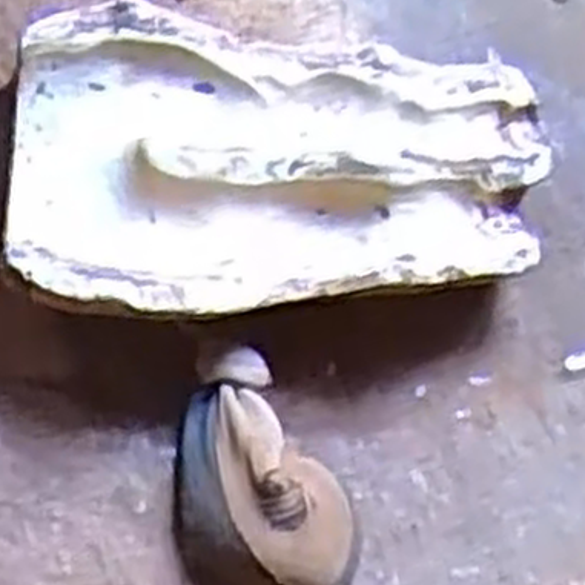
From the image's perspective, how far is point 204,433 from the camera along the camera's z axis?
746 millimetres

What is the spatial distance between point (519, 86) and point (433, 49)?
89mm

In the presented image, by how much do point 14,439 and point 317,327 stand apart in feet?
0.670

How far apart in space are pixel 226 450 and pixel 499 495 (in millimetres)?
182

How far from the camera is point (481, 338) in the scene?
819mm

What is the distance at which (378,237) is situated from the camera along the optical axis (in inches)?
31.50

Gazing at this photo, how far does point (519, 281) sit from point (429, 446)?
129 mm

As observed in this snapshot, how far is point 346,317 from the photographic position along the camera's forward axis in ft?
2.623

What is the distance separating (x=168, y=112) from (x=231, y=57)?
60 millimetres

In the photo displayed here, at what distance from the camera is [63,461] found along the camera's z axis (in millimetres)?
753

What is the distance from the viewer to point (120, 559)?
2.424 feet

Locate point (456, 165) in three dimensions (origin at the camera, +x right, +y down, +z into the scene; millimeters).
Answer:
(108, -84, 801)

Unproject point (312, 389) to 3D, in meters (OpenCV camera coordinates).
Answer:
(0.012, 0.061, 0.795)

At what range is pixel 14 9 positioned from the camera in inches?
33.70

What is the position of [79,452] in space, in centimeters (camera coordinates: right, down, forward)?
(-13.2, 9.8, 75.5)

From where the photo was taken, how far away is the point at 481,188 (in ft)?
2.638

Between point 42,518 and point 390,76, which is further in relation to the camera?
point 390,76

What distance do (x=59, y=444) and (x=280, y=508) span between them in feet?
0.482

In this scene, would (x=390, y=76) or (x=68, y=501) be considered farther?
(x=390, y=76)

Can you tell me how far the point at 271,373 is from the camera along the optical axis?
758 millimetres
